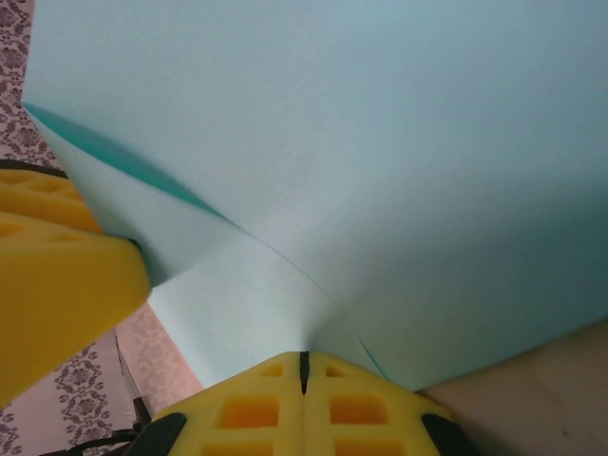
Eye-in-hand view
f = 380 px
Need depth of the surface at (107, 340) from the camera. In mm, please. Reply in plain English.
Looks like 682 millimeters.
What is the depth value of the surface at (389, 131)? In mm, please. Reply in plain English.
Depth: 64 millimeters.
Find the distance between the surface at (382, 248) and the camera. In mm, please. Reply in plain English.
The camera is 71 millimeters from the surface at (382, 248).
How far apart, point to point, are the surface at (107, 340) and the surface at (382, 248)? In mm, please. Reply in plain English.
Roughly 744 millimeters.
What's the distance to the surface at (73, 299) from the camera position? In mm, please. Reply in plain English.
That's 75 millimeters.
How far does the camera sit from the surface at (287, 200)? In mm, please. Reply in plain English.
Roughly 81 millimeters.
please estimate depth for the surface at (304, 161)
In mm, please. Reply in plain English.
Maybe 76 millimeters.
